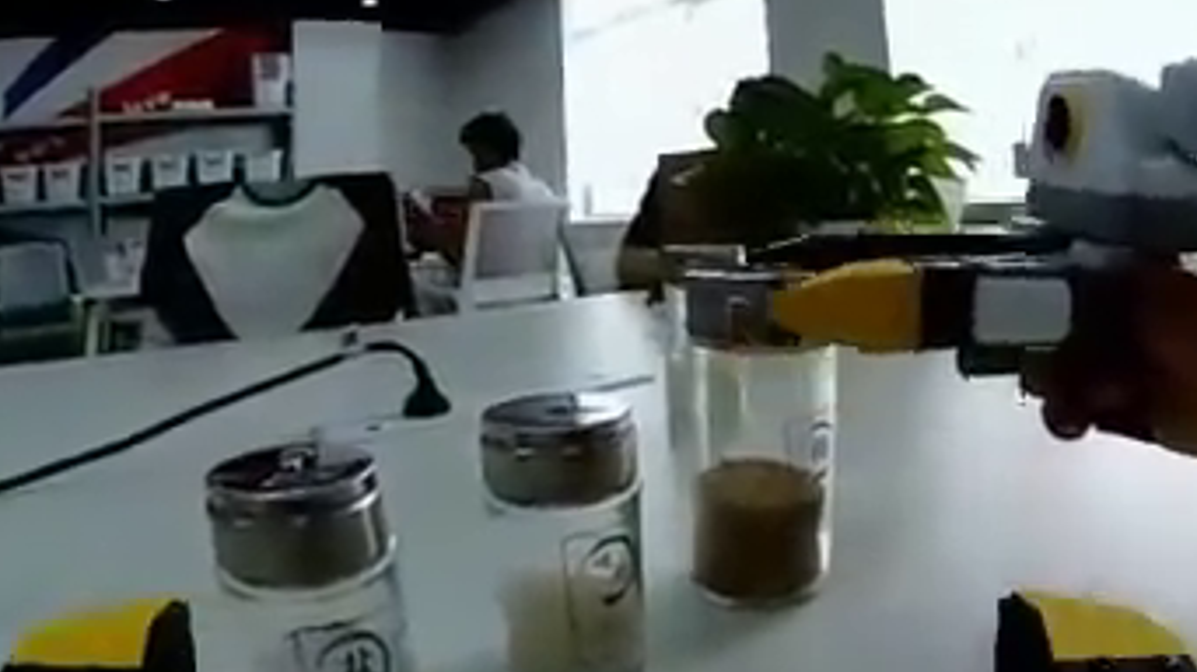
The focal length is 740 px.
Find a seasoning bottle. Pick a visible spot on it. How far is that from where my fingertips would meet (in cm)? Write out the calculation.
Where the fingertips would meet: pixel (586, 570), depth ≈ 12.4 cm
Seasoning bottle: pixel (558, 456), depth ≈ 19.4 cm
Ahead = object depth - fingertip depth = 19.4 - 12.4 = 7.0 cm
Right of the fingertips ≈ -0.9 cm
Down from the fingertips ≈ -0.5 cm
Total distance = sqrt(ahead^2 + right^2 + down^2) = sqrt(7.0^2 + (-0.9)^2 + (-0.5)^2) = 7.1 cm
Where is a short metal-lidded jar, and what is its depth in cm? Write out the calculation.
Location: (761, 456)
Edge pixels: (695, 436), (831, 438)
Apparent size = sqrt((831 - 695)^2 + (438 - 436)^2) = 136 px
Physical size ≈ 4.8 cm
Distance from the camera = focal length * physical size / apparent size = 740 * 4.8 / 136 = 26.1 cm
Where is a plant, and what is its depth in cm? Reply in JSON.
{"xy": [799, 159], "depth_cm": 95.7}
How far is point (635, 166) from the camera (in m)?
3.97
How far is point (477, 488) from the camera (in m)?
0.39
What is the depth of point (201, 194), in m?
1.14
